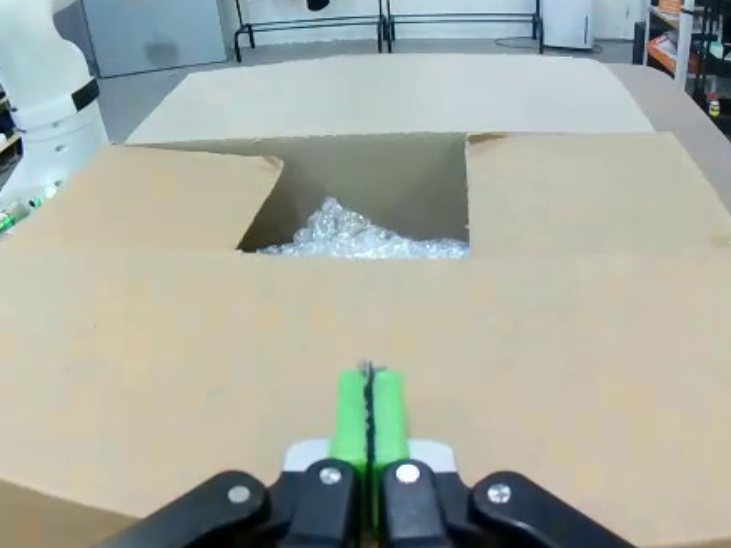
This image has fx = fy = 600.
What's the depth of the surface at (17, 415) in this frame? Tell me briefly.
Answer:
16.6 centimetres from the camera.
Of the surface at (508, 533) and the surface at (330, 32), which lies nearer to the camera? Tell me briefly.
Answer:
The nearer one is the surface at (508, 533).
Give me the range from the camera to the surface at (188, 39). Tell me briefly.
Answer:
375.2 centimetres, roughly.
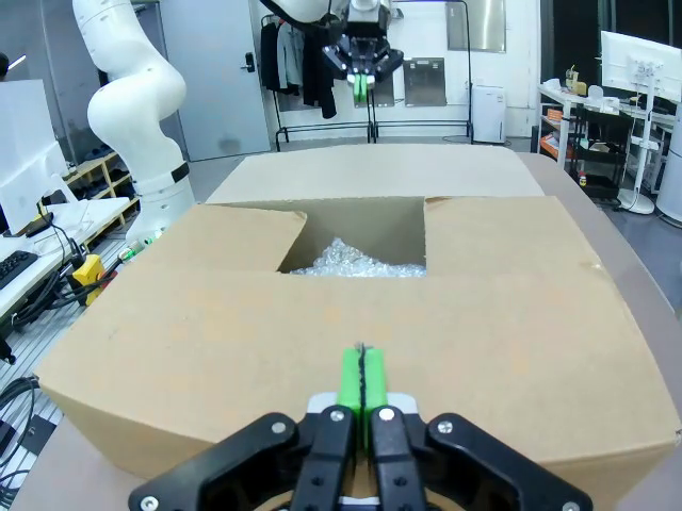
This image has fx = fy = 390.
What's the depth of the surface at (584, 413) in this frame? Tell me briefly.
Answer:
13.1 centimetres from the camera.
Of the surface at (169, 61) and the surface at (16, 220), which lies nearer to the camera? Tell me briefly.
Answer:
The nearer one is the surface at (16, 220).
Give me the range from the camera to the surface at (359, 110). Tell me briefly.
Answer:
385.4 centimetres, roughly.
